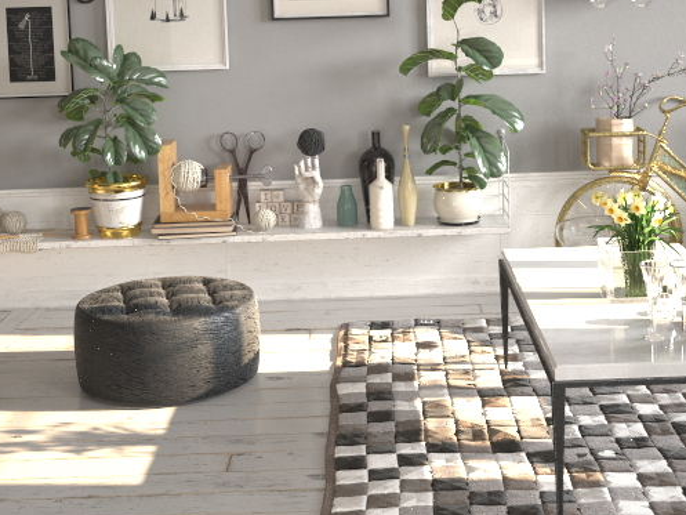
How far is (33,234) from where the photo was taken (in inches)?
235

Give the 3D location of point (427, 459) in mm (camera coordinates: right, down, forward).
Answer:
(279, 652, 4131)

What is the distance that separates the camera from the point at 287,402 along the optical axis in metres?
4.77

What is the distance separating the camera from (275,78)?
5977 mm

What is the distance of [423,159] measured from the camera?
238 inches

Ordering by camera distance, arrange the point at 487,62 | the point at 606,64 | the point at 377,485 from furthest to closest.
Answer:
the point at 606,64 > the point at 487,62 > the point at 377,485

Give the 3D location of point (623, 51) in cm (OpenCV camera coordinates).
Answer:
(138, -101, 591)

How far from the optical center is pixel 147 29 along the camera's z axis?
5.92m

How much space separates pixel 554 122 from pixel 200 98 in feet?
5.75

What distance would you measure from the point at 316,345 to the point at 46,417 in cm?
123

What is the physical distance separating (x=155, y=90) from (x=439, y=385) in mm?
2208

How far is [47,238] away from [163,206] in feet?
1.92

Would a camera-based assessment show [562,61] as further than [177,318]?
Yes

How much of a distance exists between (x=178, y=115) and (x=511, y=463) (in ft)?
9.02

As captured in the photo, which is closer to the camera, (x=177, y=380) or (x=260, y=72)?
(x=177, y=380)

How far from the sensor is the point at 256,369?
5016 millimetres

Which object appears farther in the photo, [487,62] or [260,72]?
[260,72]

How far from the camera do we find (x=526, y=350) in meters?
5.18

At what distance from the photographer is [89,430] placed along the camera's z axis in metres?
4.58

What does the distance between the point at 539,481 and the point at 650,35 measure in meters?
2.80

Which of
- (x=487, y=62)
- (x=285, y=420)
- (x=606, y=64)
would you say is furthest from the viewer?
(x=606, y=64)

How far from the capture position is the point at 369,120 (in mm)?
6016

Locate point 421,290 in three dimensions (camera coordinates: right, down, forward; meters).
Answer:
(0.39, 0.16, 6.18)
